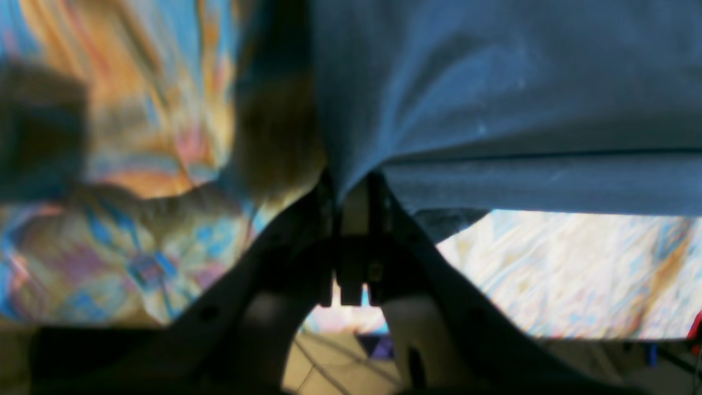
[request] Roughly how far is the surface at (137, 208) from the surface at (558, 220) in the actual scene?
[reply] 25.9cm
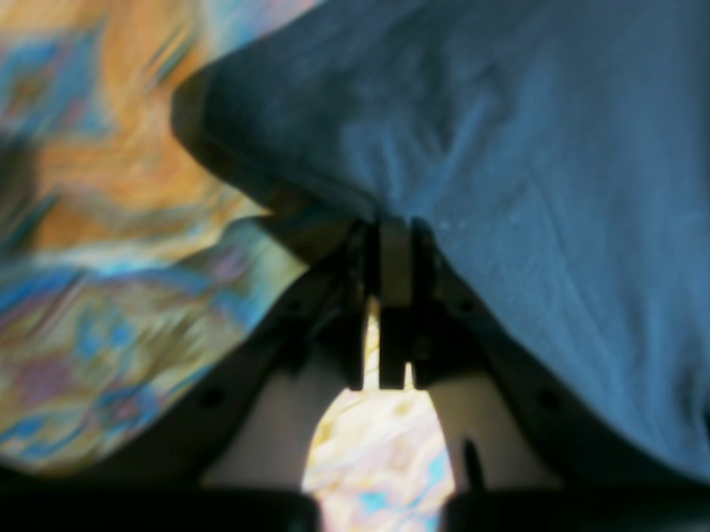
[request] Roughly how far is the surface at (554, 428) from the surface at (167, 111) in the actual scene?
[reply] 11.7cm
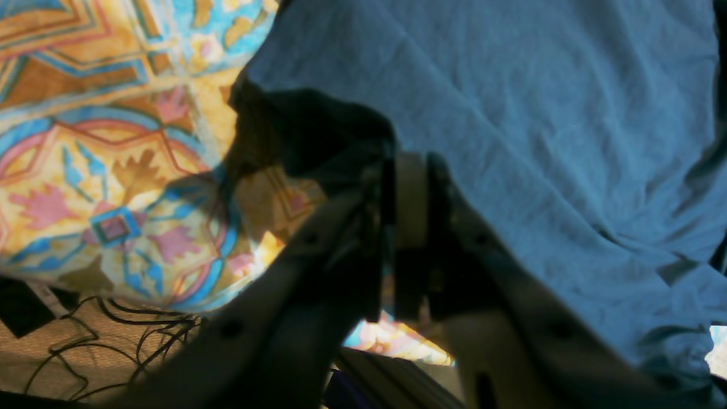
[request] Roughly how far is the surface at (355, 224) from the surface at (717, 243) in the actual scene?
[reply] 48.1cm
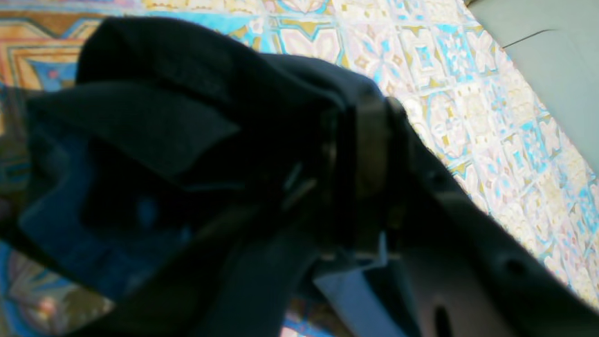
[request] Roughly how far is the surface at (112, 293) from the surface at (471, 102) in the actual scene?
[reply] 45.2cm
